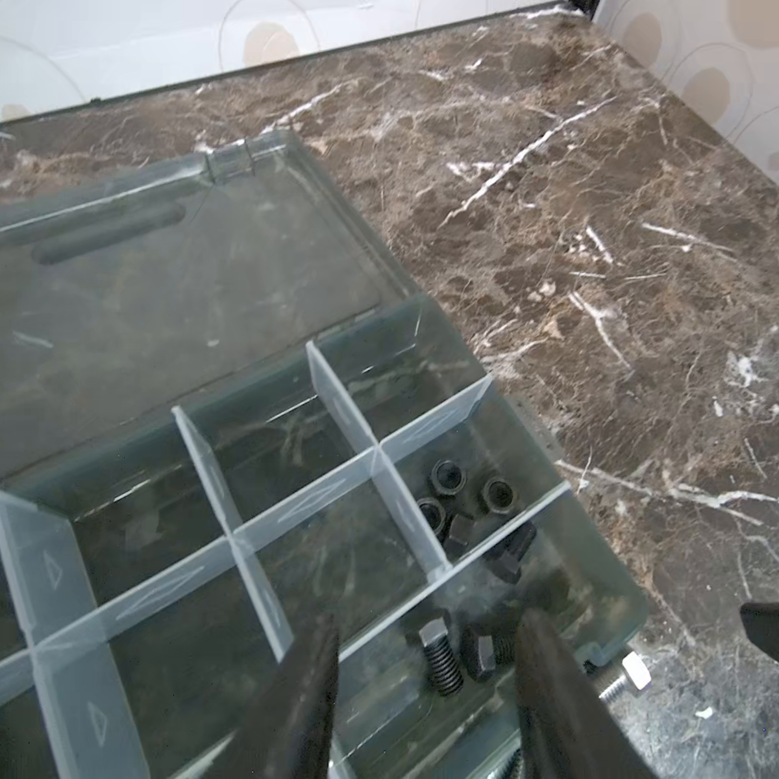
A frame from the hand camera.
Q1. Suppose the image is mirrored top-to-bottom; is the lid at (10, 331) then positioned lower in it than the black nut at (446, 477)?
A1. Yes.

Q2. Scanning the camera image from right to left, does the lid at (10, 331) show up later than the gripper?
A2. Yes.

Q3. Which of the lid at (10, 331) or the black nut at (446, 477) survives longer if the picture is cropped downward from its top?
A3. The black nut.

Q4. If a robot misplaced the lid at (10, 331) onto the black nut at (446, 477)'s location, which direction in the image fixes it, left or right?
A4. Left.

